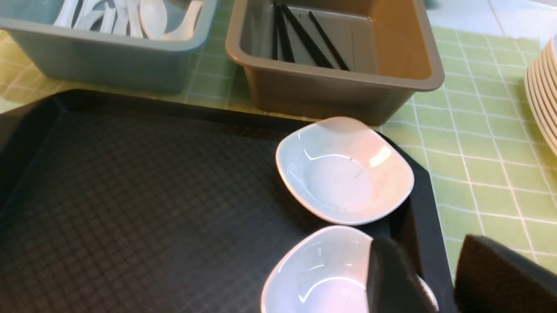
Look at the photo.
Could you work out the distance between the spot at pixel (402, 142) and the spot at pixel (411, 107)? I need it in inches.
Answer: Looks like 2.7 in.
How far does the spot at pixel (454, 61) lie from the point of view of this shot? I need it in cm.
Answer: About 59.8 cm.
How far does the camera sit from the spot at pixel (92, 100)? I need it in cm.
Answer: Close to 45.7 cm.
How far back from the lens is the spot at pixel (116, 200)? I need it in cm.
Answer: Maybe 38.3 cm.
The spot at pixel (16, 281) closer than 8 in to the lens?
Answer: no
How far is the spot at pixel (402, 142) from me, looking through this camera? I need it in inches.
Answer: I'd estimate 18.7 in.
